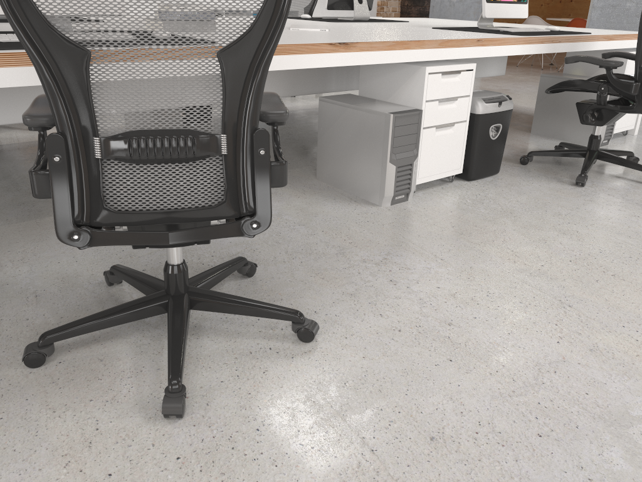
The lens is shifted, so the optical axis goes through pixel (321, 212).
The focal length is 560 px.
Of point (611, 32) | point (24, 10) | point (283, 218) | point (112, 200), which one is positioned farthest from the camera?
point (611, 32)

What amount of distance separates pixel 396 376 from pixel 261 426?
1.30 ft

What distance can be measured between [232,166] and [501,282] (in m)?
1.17

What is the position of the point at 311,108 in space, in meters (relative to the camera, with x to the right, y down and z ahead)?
(-0.09, -0.93, 4.99)

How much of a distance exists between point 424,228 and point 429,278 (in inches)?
18.8

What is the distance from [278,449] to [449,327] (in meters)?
0.71

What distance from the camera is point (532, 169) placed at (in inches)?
134

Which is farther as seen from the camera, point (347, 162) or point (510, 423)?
point (347, 162)

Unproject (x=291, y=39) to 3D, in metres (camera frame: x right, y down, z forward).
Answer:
(-0.12, -0.72, 2.31)

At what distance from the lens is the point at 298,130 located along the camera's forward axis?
13.6 feet

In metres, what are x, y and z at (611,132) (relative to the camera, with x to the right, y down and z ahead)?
(2.10, -0.58, 4.02)

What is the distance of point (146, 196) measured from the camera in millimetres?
1368

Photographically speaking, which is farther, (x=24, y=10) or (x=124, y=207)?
(x=124, y=207)

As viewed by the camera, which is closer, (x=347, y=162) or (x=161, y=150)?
(x=161, y=150)

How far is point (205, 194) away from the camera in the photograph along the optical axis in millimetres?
1394

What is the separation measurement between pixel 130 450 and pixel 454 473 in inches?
27.8

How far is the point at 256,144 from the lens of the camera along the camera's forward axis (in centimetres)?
127

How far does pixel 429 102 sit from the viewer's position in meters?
2.71

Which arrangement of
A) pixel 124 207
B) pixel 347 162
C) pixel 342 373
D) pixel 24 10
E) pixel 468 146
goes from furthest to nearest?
1. pixel 468 146
2. pixel 347 162
3. pixel 342 373
4. pixel 124 207
5. pixel 24 10

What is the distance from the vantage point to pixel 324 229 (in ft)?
7.92

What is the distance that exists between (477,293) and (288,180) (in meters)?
1.40

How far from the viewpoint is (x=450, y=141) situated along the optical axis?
2.91 m

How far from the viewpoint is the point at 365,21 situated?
14.1 ft
